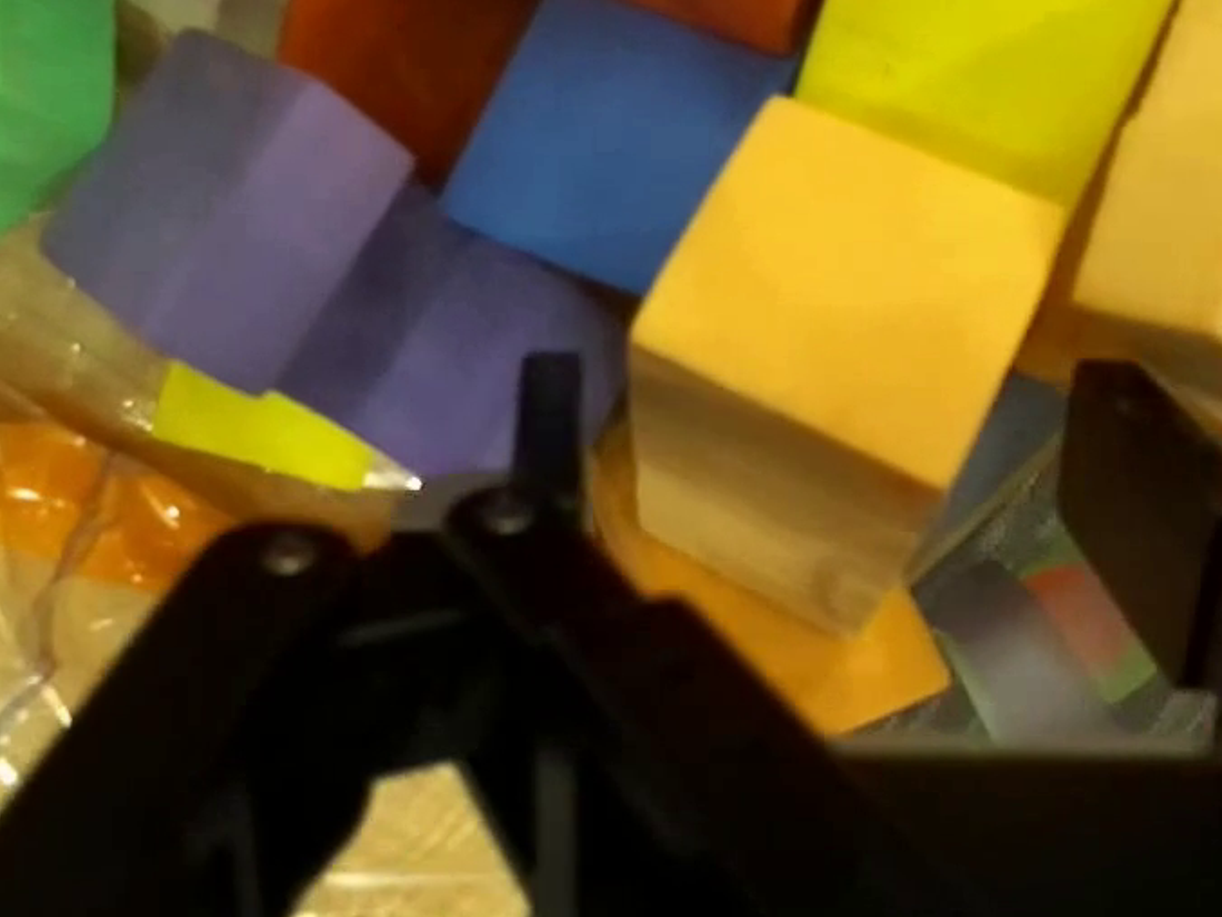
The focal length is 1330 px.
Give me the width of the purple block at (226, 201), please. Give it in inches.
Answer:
Something like 1.4 inches.
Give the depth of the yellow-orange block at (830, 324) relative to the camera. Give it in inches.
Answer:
Roughly 5.4 inches from the viewpoint.
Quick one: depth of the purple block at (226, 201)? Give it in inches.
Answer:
6.3 inches.
